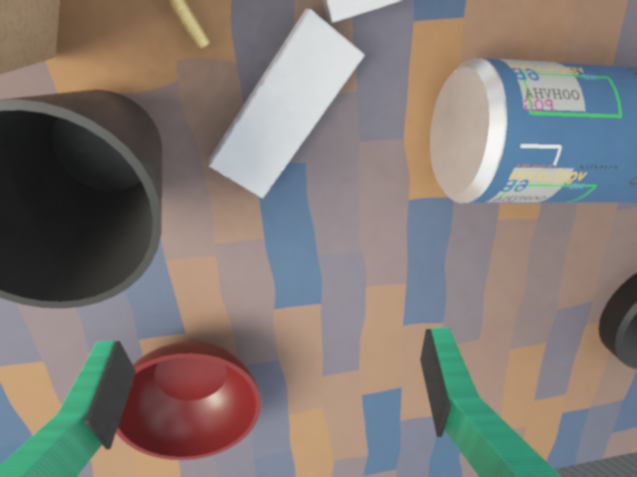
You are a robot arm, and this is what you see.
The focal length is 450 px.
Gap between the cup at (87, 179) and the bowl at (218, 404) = 8 cm
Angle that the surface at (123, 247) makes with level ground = 82°
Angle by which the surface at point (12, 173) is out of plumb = 8°
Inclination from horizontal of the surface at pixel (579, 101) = 38°
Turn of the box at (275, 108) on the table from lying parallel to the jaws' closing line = 51°
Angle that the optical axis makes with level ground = 61°
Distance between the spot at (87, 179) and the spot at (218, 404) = 17 cm
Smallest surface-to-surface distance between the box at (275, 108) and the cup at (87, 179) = 2 cm
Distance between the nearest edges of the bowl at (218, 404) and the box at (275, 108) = 9 cm
